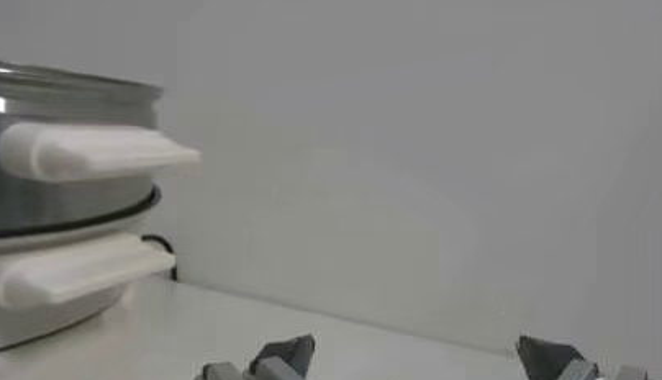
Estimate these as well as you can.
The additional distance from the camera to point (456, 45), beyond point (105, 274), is 24 centimeters.
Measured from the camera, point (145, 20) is 63 centimeters away.
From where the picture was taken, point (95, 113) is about 28 centimeters away.
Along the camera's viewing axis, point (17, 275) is 25 centimeters out.
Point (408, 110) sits 54 centimeters from the camera.
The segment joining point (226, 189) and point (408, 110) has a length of 22 centimeters.
